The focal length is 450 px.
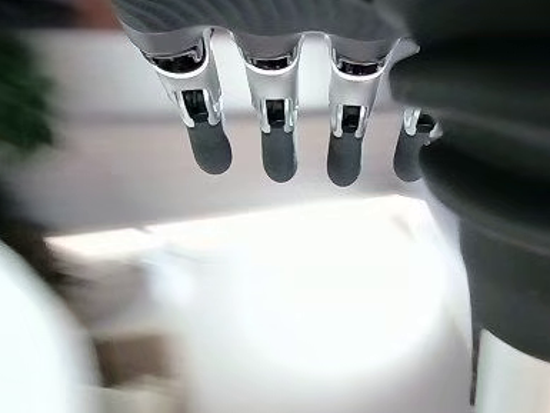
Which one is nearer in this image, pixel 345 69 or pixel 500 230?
pixel 500 230

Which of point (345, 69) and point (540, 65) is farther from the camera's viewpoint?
point (345, 69)

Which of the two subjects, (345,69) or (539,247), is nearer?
(539,247)

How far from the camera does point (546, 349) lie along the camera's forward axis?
0.058 meters

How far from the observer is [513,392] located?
2.51 inches

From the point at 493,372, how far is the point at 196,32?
0.110 meters

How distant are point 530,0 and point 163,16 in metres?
0.073

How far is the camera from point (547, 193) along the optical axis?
0.054 metres

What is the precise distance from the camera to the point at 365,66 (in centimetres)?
14.6

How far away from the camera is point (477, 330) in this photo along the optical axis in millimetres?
68

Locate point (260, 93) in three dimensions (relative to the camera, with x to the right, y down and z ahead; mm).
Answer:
(-5, -40, 170)

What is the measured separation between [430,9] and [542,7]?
0.015 meters

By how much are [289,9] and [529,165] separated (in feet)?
0.182

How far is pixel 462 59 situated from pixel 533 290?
0.032 m

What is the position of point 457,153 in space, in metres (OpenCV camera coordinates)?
(0.026, -0.007, 0.062)

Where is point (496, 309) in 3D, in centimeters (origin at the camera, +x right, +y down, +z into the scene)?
(3.3, 1.5, 6.2)

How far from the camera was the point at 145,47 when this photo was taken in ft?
0.420

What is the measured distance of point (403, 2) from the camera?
0.209 ft

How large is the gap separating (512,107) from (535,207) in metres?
0.013

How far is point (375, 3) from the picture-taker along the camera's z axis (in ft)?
0.236

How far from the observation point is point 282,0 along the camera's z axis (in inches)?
3.43
